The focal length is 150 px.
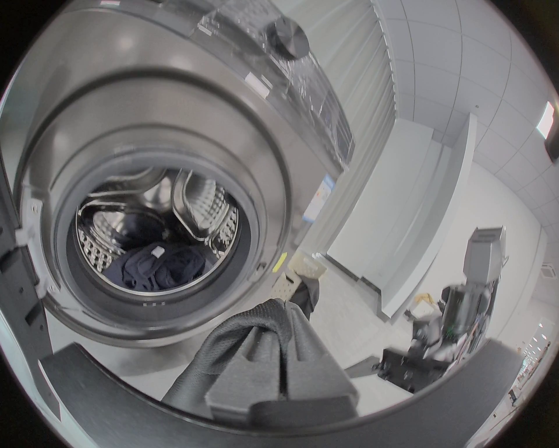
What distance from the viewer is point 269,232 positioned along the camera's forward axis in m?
0.284

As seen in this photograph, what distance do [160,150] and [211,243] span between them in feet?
1.612

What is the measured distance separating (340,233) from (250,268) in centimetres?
235.8

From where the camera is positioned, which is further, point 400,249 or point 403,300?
point 400,249

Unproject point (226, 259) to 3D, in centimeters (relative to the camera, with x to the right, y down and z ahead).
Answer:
(-12.1, 8.3, 33.4)

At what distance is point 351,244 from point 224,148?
98.37 inches

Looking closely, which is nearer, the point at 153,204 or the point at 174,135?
the point at 174,135

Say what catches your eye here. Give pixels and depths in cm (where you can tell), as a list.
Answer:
- drum (154, 270): 33.1 cm
- cloth (219, 345)

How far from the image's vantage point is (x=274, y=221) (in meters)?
0.276

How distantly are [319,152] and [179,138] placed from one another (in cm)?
21.7

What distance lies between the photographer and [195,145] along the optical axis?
137 mm

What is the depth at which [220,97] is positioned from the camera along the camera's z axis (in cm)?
12.0

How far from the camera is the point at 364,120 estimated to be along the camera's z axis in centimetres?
128.4

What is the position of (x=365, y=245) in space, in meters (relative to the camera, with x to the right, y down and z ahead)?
(1.361, 0.337, 2.183)

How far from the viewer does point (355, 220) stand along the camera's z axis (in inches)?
90.13

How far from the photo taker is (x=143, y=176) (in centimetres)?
29.4

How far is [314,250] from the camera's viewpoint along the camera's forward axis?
2095 mm

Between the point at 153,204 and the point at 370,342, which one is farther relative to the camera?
the point at 370,342
